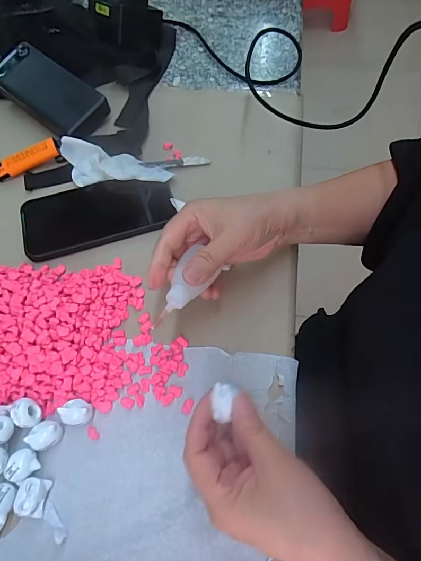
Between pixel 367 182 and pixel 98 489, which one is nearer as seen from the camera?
pixel 98 489

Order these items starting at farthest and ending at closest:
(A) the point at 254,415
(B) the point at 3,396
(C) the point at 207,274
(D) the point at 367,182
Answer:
(D) the point at 367,182, (B) the point at 3,396, (C) the point at 207,274, (A) the point at 254,415

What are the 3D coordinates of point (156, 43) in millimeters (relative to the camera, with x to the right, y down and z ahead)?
(-76, -334, 513)

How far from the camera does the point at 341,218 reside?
1.118 feet

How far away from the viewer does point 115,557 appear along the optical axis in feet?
0.862

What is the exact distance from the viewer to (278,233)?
0.318 metres

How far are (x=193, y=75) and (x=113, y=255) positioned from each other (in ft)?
0.971

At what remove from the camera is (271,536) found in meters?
0.211

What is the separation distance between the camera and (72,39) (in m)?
0.482

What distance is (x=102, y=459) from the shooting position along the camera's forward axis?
0.295 metres

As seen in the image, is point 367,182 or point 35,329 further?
point 367,182

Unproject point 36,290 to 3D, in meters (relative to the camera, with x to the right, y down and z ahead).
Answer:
(-0.162, 0.010, 0.338)

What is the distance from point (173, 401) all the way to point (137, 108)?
0.379m

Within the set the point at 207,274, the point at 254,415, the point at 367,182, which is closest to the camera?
the point at 254,415

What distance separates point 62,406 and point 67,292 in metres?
0.102

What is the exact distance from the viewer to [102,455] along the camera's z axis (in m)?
0.297

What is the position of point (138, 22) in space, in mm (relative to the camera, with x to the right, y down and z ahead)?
(-96, -344, 485)

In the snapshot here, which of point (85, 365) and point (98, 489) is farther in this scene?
point (85, 365)

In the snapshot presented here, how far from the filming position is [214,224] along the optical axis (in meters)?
0.292

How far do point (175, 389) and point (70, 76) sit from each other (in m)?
0.415

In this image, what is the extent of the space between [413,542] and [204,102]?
19.51 inches

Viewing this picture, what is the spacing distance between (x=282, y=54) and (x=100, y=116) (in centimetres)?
27.7

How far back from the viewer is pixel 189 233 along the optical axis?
313 millimetres
